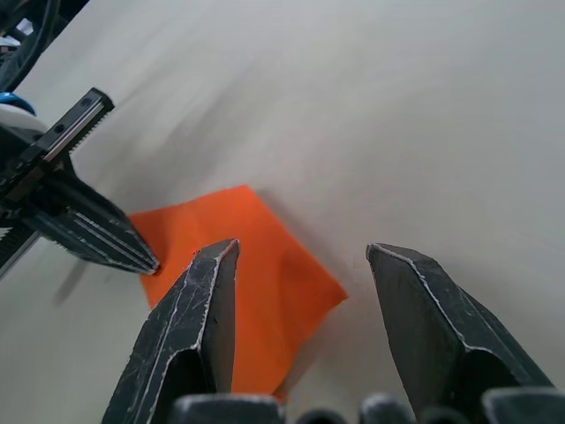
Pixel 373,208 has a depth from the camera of 118 mm.
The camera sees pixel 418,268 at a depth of 75 mm.
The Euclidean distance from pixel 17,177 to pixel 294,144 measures 120 mm.
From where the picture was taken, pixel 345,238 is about 117 mm away.
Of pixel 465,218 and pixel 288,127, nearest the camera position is pixel 465,218.
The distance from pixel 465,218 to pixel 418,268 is 39 mm.
